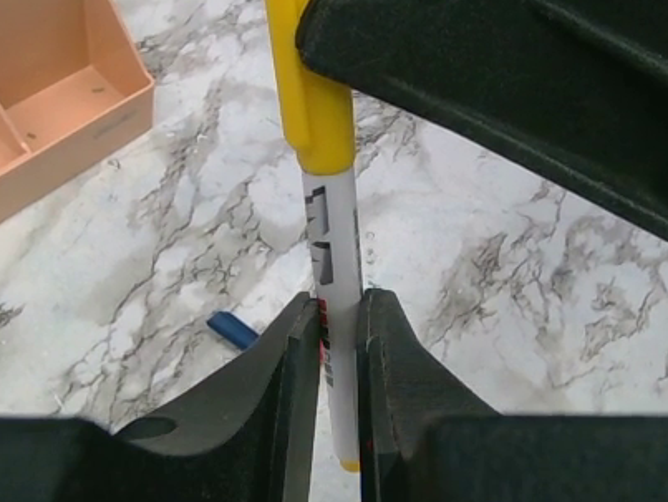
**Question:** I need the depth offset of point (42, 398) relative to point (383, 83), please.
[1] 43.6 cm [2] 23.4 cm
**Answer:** 2

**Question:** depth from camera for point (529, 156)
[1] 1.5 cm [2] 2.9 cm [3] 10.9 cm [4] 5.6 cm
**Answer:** 3

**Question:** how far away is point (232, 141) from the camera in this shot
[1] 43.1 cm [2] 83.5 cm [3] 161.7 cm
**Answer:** 1

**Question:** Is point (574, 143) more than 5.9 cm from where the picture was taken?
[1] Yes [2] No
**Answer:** 1

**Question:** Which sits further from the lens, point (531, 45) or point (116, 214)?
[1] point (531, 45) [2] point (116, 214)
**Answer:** 2

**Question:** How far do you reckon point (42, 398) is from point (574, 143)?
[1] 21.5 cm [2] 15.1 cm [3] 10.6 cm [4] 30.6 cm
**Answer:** 4

